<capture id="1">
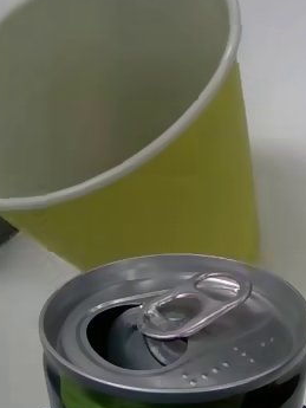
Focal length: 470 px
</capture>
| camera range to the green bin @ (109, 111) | 0.427 m |
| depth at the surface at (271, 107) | 0.523 m |
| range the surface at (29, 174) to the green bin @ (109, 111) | 0.094 m |
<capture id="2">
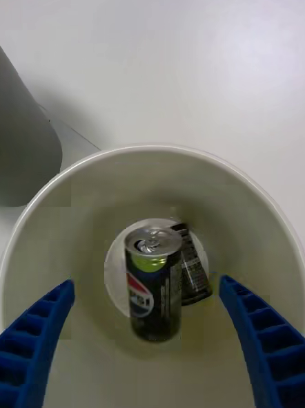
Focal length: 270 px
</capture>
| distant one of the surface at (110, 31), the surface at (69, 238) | The surface at (110, 31) |
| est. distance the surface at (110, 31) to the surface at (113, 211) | 0.352 m |
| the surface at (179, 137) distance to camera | 0.434 m |
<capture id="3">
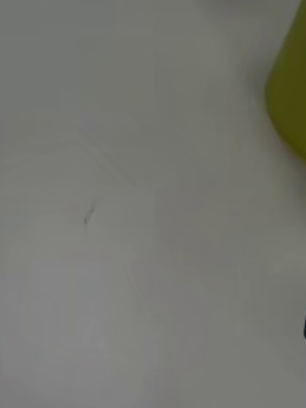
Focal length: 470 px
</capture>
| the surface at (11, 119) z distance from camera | 0.371 m |
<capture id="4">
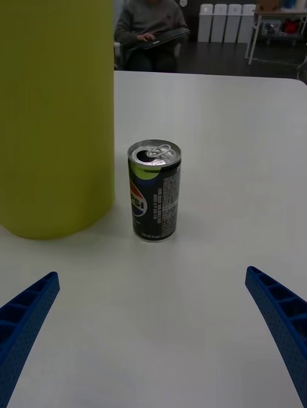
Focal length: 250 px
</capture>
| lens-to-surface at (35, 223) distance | 0.276 m |
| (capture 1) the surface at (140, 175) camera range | 0.231 m |
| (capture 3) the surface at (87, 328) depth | 0.316 m |
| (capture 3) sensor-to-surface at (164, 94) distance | 0.417 m |
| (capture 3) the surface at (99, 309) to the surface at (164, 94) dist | 0.201 m |
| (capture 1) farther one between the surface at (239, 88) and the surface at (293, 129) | The surface at (293, 129) |
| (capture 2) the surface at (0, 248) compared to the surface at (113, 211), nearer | The surface at (113, 211) |
